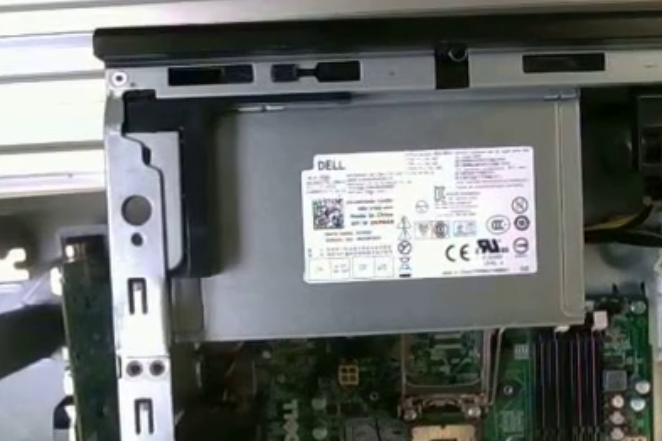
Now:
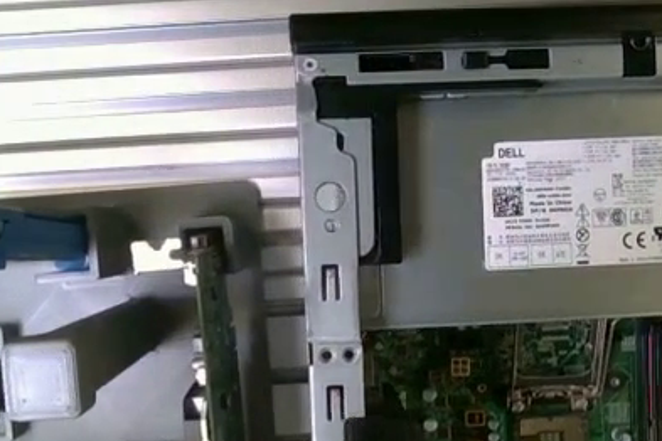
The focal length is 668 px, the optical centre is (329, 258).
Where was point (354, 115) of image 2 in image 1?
[161, 129]
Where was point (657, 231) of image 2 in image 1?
[481, 243]
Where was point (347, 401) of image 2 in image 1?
[156, 414]
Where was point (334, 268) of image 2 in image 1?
[141, 281]
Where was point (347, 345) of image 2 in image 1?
[156, 359]
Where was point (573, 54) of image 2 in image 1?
[385, 66]
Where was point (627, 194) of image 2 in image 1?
[450, 206]
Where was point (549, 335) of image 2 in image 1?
[441, 344]
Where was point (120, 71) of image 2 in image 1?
[14, 79]
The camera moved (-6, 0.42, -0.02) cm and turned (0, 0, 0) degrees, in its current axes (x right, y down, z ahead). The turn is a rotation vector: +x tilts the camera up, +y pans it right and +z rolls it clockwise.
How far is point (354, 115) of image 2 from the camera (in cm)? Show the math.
Match in image 1: (161, 129)
Lens distortion: small
With the camera's turn undone = (161, 129) rotated by (0, 0, 0) degrees = (161, 129)
Disparity in x = 161 − 354 = -193 px
Pixels from centre = 161 − 329 = -168 px
Depth = (focal length × move right − pixels from centre × move ahead) / disparity = (668 × (-6) − (-168) × (-0.02)) / (-193) = (-4008 − 3.36) / (-193) = -4011.36 / (-193) = 20.8 cm
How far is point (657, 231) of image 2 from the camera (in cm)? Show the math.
Match in image 1: (481, 243)
Lens distortion: small
With the camera's turn undone = (481, 243) rotated by (0, 0, 0) degrees = (481, 243)
Disparity in x = 481 − 657 = -176 px
Pixels from centre = 481 − 329 = 152 px
Depth = (focal length × move right − pixels from centre × move ahead) / disparity = (668 × (-6) − 152 × (-0.02)) / (-176) = (-4008 − (-3.04)) / (-176) = -4004.96 / (-176) = 22.8 cm
